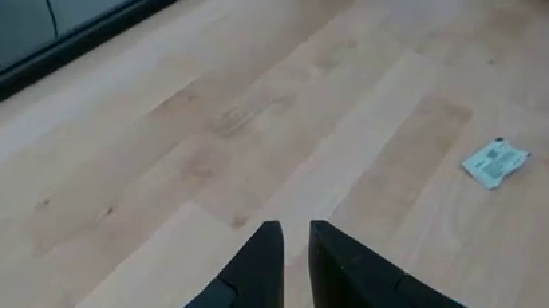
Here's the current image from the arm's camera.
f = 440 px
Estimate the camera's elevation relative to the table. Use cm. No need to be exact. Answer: 29cm
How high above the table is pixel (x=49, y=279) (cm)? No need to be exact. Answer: 0cm
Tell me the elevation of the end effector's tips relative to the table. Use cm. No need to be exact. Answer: 19cm
